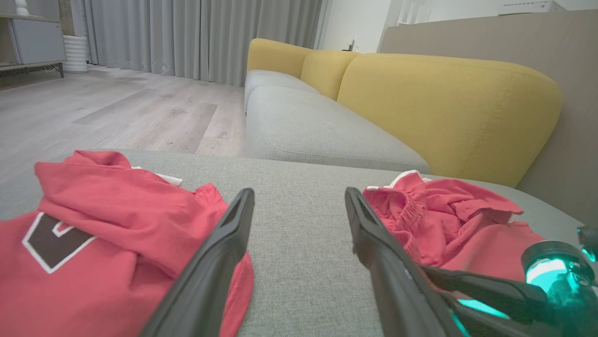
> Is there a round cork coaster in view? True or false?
False
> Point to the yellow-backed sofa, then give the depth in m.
x=448, y=102, 0.743 metres
